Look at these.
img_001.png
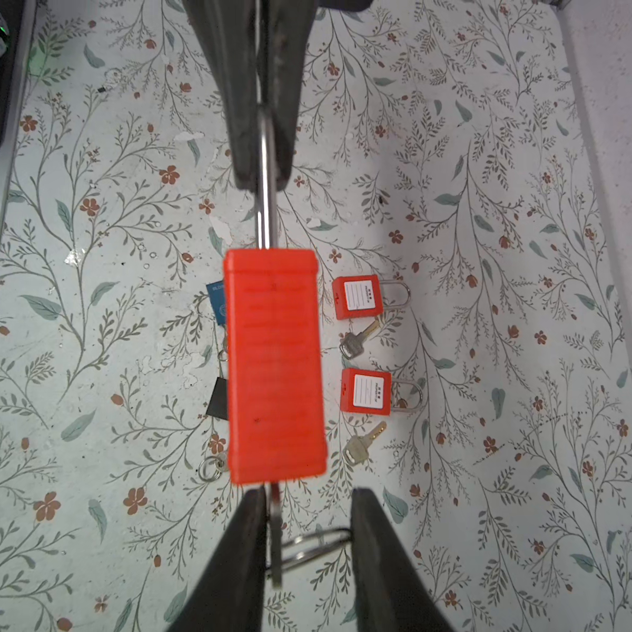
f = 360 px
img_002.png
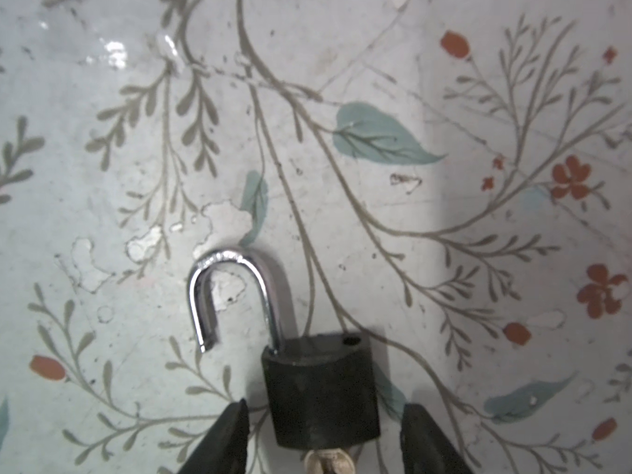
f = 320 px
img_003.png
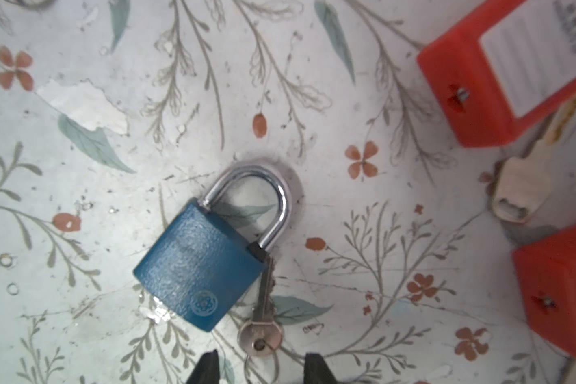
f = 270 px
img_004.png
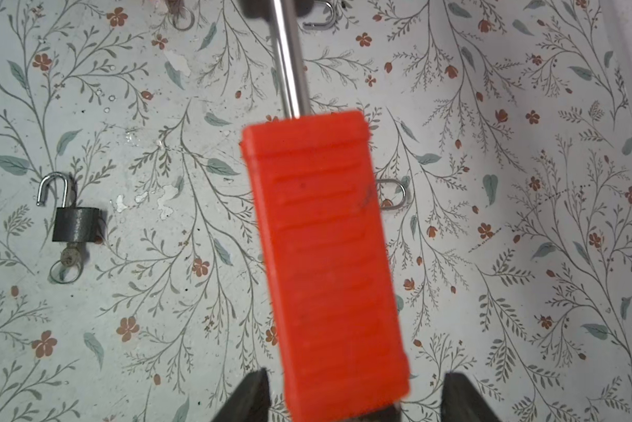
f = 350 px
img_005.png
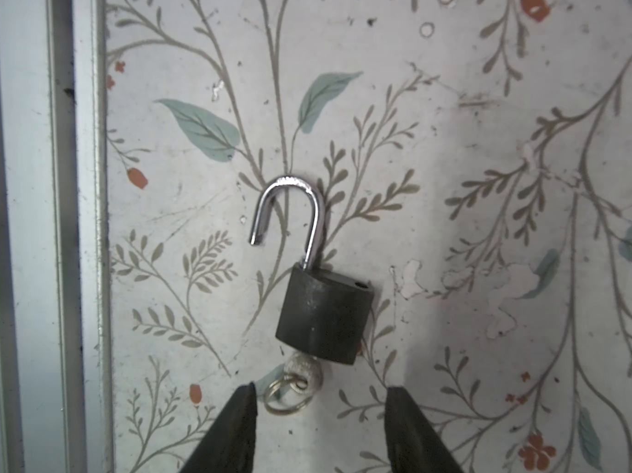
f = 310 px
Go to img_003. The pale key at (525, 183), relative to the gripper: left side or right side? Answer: Right
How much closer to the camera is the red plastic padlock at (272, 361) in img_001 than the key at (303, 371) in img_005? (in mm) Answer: 50 millimeters
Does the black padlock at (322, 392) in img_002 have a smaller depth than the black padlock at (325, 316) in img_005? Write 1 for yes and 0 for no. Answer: 1
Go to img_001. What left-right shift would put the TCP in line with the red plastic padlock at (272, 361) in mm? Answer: 7 millimeters left
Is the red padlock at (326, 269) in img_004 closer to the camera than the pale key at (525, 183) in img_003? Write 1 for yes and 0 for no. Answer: 1
